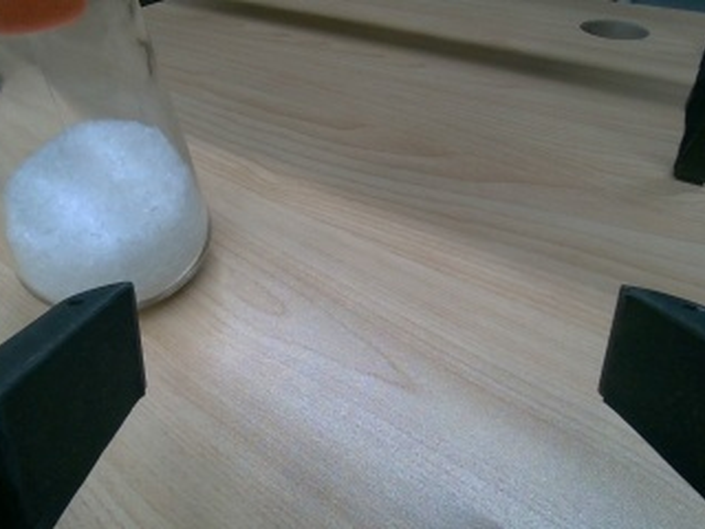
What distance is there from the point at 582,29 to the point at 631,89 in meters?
0.184

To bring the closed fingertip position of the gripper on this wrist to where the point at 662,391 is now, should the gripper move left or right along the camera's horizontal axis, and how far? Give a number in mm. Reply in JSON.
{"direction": "right", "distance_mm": 49}

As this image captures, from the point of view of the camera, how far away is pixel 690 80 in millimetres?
456

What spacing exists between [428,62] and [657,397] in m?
0.448

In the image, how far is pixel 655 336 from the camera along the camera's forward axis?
83mm

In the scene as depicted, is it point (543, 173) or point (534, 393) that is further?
point (543, 173)

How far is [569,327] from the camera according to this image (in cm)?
21.9

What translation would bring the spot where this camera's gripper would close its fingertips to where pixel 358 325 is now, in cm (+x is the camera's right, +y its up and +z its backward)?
(-0.1, -2.0, -10.2)

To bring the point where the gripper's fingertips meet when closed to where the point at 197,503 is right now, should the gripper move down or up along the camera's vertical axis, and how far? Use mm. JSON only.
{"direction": "down", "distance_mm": 72}

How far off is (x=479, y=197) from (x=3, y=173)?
0.794ft

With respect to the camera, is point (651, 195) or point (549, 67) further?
point (549, 67)

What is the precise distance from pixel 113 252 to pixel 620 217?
27.0cm

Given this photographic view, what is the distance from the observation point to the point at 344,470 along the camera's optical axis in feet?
0.539

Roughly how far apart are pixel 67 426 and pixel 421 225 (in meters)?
0.223

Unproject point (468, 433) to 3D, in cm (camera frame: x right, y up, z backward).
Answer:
(4.2, -6.2, -17.8)

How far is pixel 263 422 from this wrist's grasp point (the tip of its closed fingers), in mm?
90

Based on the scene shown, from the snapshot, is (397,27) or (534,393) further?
(397,27)

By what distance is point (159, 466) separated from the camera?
16.2cm

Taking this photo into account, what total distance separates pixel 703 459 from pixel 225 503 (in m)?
0.132

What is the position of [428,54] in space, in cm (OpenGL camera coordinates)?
(7.7, 21.4, -49.1)

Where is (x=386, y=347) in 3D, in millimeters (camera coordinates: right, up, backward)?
(14, -35, -206)

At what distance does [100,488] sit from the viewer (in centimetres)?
15.4

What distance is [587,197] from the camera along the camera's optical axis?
300 millimetres

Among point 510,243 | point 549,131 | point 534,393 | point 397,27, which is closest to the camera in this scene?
point 534,393

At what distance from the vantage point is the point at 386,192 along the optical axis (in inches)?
11.64

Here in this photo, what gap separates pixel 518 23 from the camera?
588 mm

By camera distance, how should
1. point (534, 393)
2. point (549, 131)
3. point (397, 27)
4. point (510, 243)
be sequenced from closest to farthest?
point (534, 393), point (510, 243), point (549, 131), point (397, 27)
